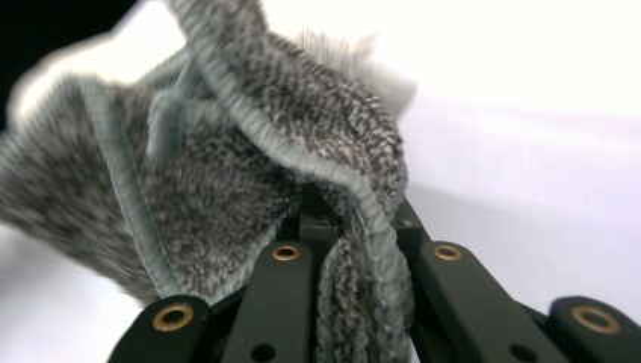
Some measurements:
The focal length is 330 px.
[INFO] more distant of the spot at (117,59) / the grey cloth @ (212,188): The spot at (117,59)
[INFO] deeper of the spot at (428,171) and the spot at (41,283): The spot at (41,283)
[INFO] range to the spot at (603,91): 17.8 centimeters
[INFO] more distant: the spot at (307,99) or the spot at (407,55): The spot at (407,55)
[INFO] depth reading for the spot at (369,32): 27.6 centimeters
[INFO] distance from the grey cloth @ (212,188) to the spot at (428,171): 12.7 centimeters
